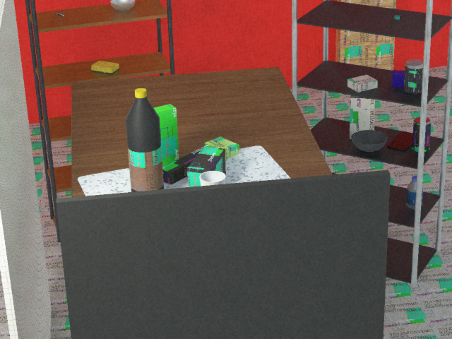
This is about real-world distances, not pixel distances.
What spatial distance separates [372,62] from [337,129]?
165.0 centimetres

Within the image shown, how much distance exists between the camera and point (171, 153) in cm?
301.6

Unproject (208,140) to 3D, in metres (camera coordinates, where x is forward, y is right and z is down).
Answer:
(3.199, -0.052, -0.088)

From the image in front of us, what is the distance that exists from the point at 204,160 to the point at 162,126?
172mm

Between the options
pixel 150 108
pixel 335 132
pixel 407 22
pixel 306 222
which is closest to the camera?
pixel 306 222

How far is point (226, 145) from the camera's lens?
308.7 centimetres

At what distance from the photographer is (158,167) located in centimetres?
280.7

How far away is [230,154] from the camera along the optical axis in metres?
3.082

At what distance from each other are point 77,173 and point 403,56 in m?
3.449

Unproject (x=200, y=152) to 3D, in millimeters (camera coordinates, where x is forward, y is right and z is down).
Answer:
(2931, -71, -46)

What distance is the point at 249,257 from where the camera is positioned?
2436 mm

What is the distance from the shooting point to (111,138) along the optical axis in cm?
323.3

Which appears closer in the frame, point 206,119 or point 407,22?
point 206,119

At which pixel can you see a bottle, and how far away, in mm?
[144,145], 2759 mm

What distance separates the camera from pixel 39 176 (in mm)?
5062

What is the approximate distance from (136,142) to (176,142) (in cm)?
26.7

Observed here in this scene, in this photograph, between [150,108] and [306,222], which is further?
[150,108]

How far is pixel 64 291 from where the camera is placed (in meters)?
4.151
